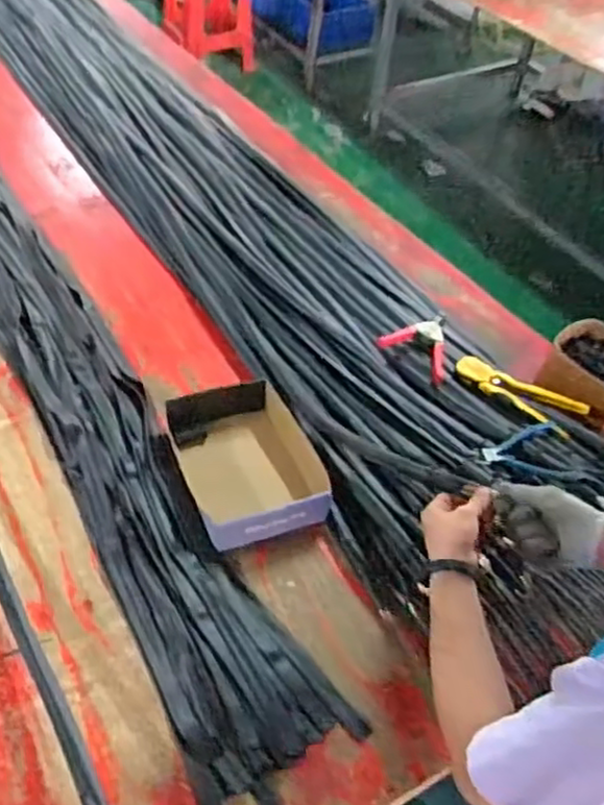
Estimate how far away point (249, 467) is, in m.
1.119
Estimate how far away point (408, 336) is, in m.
1.250
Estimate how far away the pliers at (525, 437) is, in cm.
107.1
